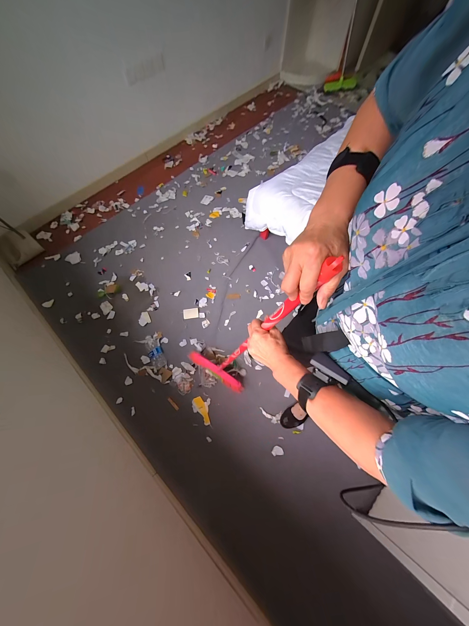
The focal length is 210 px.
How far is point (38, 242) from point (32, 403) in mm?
1181

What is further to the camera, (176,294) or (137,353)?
(176,294)

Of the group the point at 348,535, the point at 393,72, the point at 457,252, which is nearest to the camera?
the point at 457,252

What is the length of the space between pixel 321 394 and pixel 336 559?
125.9cm

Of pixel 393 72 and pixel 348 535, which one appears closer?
pixel 393 72

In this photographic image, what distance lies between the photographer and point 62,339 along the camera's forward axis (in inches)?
51.39

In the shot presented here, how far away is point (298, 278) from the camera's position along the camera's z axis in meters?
0.28

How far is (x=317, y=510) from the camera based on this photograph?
3.495 ft

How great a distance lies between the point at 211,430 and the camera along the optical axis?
1.13m

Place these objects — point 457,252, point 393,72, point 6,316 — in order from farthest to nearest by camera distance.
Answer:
1. point 6,316
2. point 393,72
3. point 457,252

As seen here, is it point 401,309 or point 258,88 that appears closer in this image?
point 401,309

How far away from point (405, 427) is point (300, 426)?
1014mm

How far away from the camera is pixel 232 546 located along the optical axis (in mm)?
996

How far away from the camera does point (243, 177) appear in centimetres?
176.9

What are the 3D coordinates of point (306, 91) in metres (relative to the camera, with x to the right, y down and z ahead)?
(0.682, -2.081, 1.989)

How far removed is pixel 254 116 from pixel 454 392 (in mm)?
2637

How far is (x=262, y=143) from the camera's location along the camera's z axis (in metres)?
1.83

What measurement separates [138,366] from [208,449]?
603 mm

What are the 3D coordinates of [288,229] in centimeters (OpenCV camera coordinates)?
(31.5, -48.7, 123.8)

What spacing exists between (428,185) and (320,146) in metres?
1.54

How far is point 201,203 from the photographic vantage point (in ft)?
5.59

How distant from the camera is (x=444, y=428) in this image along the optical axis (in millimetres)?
199

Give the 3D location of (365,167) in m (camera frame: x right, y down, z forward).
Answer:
(0.181, -0.201, 0.291)
